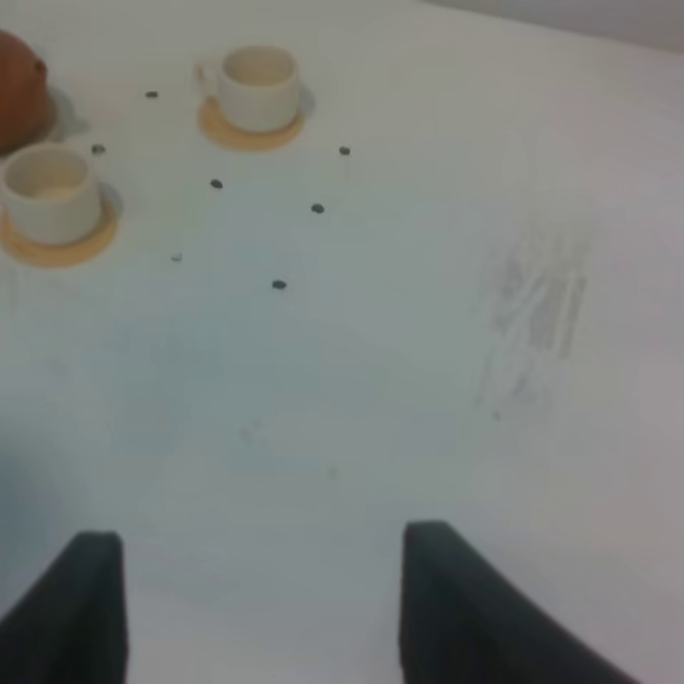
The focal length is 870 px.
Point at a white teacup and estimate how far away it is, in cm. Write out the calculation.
Location: (49, 185)
Edges: (28, 146), (58, 244)
Apparent size = √((58 − 28)² + (244 − 146)²) = 102 px
True size ≈ 6.3 cm
Distance = focal length × true size / apparent size = 870 × 6.3 / 102 = 53.7 cm
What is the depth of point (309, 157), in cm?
57.9
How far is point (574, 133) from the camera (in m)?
0.591
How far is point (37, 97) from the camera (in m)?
0.548
